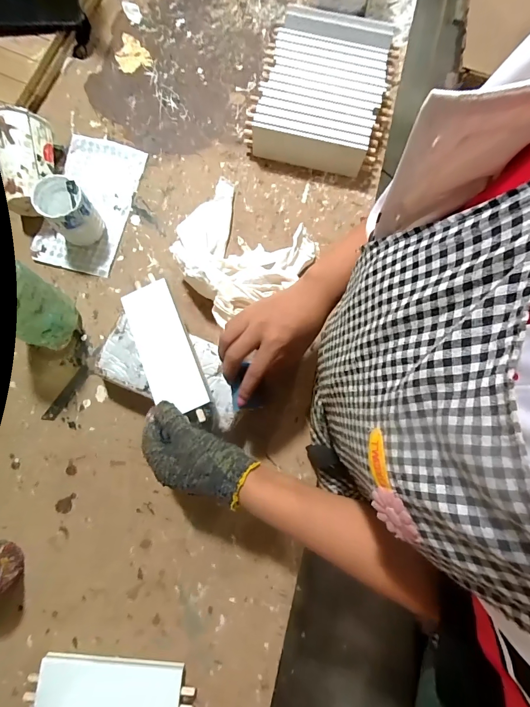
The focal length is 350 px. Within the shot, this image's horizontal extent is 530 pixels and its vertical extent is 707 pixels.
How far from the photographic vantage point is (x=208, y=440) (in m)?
0.381

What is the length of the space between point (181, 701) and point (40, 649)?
19.2 centimetres

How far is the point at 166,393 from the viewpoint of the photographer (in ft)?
1.444

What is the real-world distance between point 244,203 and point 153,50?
37.1cm

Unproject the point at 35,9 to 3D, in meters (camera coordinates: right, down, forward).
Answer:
(-0.391, -0.587, 0.603)

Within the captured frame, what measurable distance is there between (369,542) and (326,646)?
3.967ft

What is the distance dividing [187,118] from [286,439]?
1.868 feet

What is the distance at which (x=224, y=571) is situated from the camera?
479 mm

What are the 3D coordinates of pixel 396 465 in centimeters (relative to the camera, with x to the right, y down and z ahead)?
(8.7, 7.4, 23.4)

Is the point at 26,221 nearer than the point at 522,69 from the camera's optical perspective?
No

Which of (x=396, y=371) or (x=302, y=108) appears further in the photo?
(x=302, y=108)

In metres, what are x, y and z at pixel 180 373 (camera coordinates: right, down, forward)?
(-0.106, 0.025, 0.442)

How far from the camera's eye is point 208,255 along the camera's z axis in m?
0.521

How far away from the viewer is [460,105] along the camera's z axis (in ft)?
0.609

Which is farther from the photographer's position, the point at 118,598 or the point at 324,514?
the point at 118,598

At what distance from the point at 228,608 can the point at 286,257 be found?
1.633 feet

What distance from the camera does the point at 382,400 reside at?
0.256 metres

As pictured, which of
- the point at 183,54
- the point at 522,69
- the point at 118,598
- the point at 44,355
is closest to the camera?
the point at 522,69

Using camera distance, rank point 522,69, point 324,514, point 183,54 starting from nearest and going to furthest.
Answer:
point 522,69
point 324,514
point 183,54

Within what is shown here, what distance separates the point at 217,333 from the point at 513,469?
0.424m

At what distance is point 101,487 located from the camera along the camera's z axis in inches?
19.61

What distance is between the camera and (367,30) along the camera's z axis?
0.582 metres

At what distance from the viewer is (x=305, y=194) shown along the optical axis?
587mm
